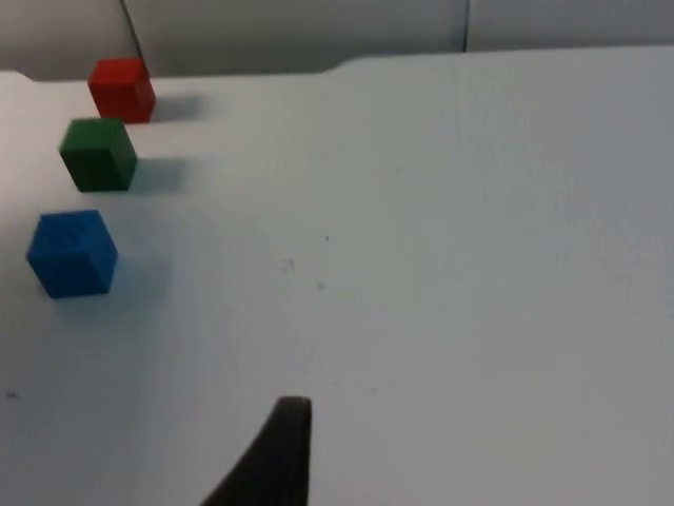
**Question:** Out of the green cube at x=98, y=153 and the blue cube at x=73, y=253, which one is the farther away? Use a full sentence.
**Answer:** Of the green cube at x=98, y=153 and the blue cube at x=73, y=253, the one sitting further away is the green cube.

